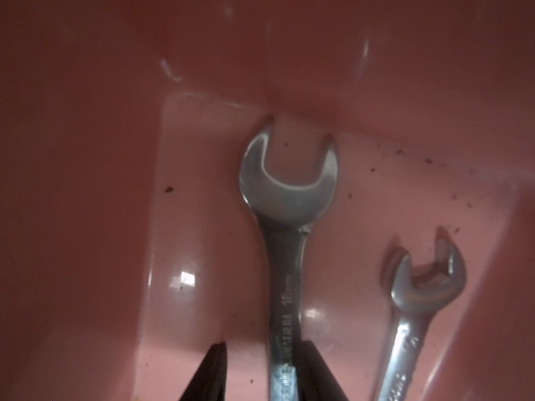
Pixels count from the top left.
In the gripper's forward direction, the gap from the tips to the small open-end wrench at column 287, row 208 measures 0.016 metres.
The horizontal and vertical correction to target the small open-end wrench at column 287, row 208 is 0.008 metres to the right and 0.050 metres up.
